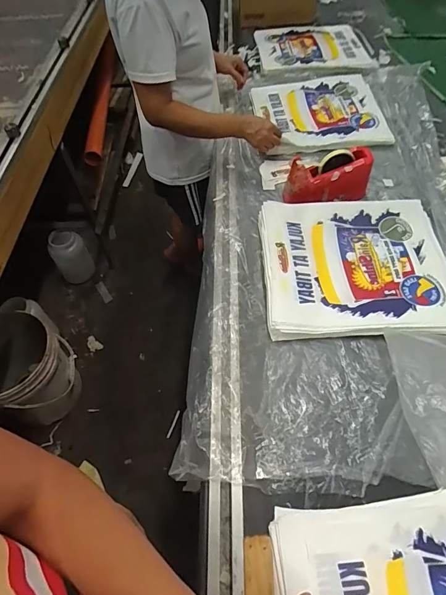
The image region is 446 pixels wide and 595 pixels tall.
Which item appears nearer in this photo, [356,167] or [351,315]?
[351,315]

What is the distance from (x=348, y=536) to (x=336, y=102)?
109.3 cm

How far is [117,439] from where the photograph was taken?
1385 mm

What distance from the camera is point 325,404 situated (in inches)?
24.71

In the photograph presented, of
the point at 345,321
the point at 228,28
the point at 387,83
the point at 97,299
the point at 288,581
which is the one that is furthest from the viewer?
the point at 97,299

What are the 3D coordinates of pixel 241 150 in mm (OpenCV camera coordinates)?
(51, -398, 984)

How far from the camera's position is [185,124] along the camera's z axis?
0.909 meters

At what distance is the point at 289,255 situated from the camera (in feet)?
2.494

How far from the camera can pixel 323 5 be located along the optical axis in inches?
56.58

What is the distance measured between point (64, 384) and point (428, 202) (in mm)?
1287

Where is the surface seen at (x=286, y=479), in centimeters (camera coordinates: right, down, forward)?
(10.0, 28.4, 56.6)

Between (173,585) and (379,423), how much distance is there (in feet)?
1.301

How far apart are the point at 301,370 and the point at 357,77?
0.986 metres

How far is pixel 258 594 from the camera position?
46.5 cm

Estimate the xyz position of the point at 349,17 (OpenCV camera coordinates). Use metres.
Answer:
(0.481, -1.064, 1.379)

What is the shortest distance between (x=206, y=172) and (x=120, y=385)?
936mm

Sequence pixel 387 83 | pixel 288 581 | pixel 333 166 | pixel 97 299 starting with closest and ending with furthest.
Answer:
pixel 288 581 < pixel 333 166 < pixel 387 83 < pixel 97 299

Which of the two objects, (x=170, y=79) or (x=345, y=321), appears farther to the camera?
(x=170, y=79)

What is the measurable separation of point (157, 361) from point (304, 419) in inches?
39.66

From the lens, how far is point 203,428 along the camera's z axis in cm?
59.0

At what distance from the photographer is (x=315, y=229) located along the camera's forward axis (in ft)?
2.674

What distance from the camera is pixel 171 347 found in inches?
60.60

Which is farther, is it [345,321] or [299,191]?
[299,191]
